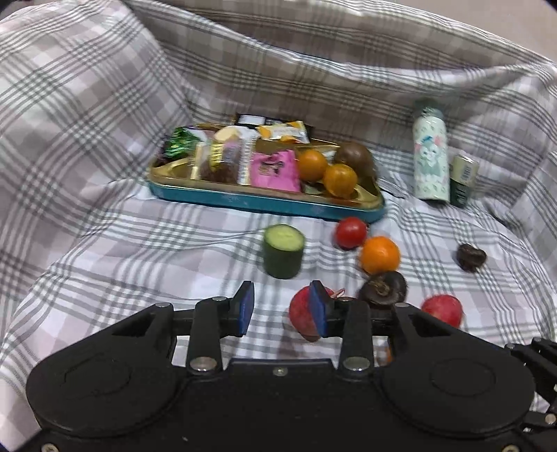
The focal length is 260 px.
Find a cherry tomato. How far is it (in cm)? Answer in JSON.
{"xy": [351, 233], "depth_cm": 26.3}
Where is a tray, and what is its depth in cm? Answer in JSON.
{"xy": [174, 181], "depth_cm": 28.6}
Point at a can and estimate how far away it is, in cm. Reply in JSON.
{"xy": [465, 168], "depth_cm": 37.2}
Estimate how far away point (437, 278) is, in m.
0.252
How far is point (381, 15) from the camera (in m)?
0.285
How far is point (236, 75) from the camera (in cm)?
39.1
